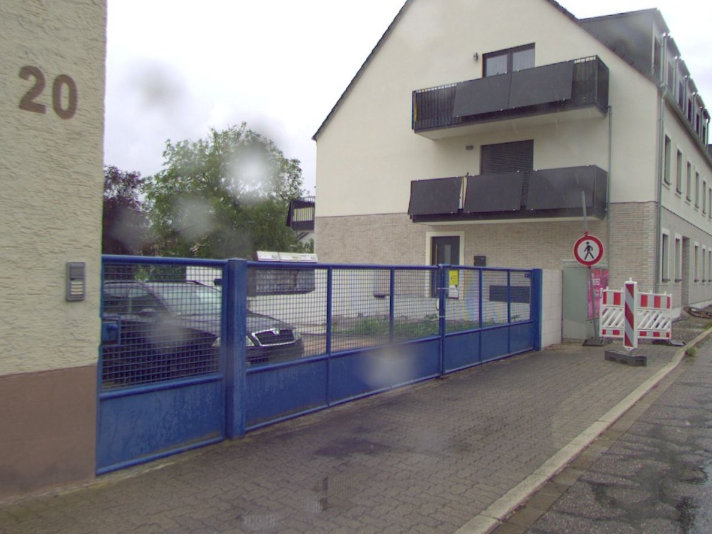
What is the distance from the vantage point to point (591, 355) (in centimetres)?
1057

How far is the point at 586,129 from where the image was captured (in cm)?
1795

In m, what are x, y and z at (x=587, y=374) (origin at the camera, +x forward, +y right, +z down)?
(8.74, 3.29, 1.49)

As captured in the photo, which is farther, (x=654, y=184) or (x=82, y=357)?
(x=654, y=184)

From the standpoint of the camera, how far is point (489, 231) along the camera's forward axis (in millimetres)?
19616

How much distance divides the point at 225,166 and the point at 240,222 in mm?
5183

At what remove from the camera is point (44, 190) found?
3619mm

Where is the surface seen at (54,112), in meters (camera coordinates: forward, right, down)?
(3.65, -1.91, -0.94)

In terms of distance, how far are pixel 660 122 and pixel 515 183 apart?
402cm

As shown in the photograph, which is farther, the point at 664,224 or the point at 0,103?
the point at 664,224

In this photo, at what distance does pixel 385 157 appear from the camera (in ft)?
72.1

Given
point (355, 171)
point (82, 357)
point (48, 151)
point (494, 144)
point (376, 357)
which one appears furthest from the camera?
point (355, 171)

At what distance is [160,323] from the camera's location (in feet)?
14.5

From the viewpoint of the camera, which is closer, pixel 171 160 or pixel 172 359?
pixel 172 359

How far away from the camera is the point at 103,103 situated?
394 cm

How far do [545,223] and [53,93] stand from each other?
1679cm

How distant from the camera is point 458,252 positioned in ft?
67.0

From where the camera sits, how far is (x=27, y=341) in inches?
598

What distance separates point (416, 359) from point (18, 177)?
545 centimetres

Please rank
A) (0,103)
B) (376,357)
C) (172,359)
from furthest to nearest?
(172,359) → (376,357) → (0,103)

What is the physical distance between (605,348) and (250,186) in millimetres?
36625

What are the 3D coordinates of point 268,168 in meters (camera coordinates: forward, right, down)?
(45.44, -6.72, -7.29)

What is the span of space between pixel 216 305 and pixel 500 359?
253 inches
